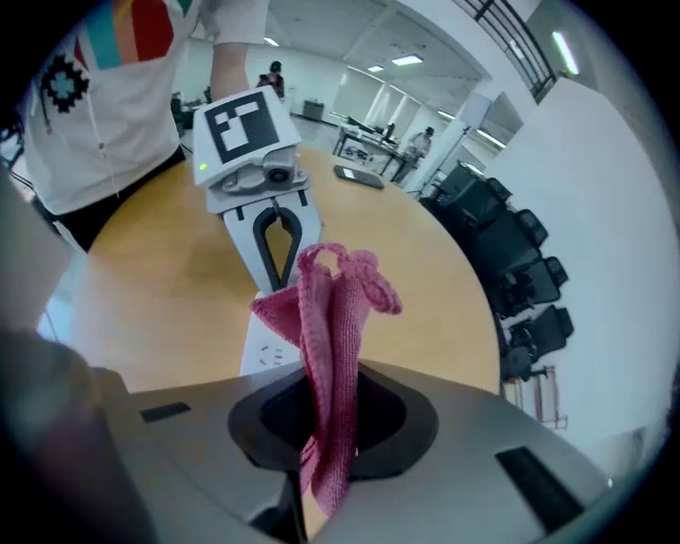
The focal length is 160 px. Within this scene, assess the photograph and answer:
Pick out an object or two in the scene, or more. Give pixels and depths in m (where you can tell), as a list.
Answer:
- cloth [335, 319]
- power strip [264, 350]: 0.167 m

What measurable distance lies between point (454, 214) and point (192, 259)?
215.9cm

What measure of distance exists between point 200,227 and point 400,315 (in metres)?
0.36

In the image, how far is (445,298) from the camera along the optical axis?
13.03 inches

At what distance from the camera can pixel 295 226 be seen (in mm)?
150

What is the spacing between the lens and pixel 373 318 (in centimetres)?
24.0

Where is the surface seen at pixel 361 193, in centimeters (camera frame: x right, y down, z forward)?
(7.2, -24.5, 42.2)

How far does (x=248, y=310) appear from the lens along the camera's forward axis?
7.15 inches

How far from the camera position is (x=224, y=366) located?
0.15 m

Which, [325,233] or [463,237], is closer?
[325,233]

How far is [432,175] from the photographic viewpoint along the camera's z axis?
1.73 meters

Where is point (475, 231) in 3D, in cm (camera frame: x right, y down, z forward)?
(135.9, -47.6, 124.8)

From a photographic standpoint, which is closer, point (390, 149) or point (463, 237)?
point (463, 237)

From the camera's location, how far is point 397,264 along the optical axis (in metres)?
0.32

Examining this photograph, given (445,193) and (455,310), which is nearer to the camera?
(455,310)

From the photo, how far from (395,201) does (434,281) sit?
296mm

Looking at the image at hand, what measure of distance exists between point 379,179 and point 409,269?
15.77 inches

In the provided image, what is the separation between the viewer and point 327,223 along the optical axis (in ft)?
1.00
